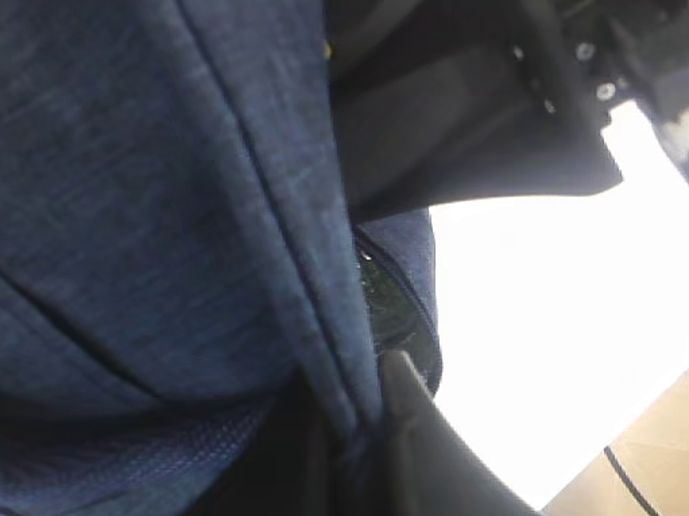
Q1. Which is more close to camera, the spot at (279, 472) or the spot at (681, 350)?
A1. the spot at (279, 472)

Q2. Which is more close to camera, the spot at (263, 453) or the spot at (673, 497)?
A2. the spot at (263, 453)

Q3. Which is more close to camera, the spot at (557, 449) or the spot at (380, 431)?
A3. the spot at (380, 431)

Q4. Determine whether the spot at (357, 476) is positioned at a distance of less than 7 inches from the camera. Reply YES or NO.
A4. YES

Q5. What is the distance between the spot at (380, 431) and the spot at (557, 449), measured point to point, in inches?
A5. 11.8 inches

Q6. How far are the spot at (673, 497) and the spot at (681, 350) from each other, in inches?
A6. 45.7 inches

